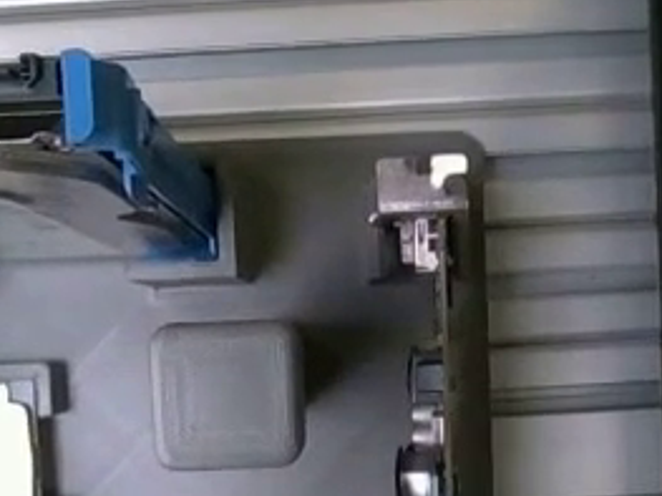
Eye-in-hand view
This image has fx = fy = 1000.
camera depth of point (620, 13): 13 in
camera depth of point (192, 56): 14 in
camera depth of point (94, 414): 13 in
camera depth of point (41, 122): 7 in
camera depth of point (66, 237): 11 in
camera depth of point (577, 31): 13 in
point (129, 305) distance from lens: 13 in
